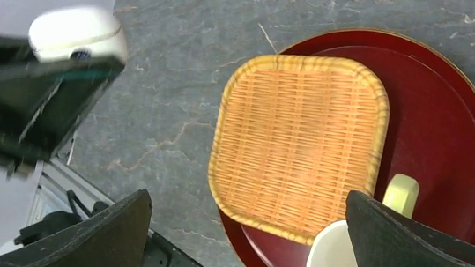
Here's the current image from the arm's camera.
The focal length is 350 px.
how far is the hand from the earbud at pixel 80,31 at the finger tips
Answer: About 14.8 centimetres.
